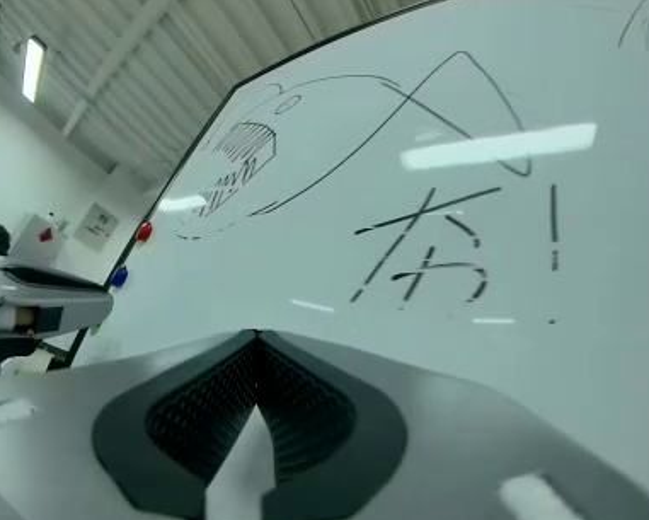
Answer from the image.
### Ranking point <128, 186> and point <237, 12> by distance from the camera, which comes out farther?
The more distant is point <128, 186>.

### Point <329, 92> — depth? Answer in meters.
Maybe 0.245 meters.

### Which lies at a shorter distance from the camera: point <138, 277> or point <41, 178>?
That's point <138, 277>.

### What's the distance to point <493, 125> from the camera position? Answer in meters.
The depth is 0.143 meters.

### Is point <130, 150> less than 1 meter away from where the picture was taken?
No.

### What distance separates point <493, 125> from point <329, 92>? Answer in meters.
Roughly 0.175 meters in a straight line.

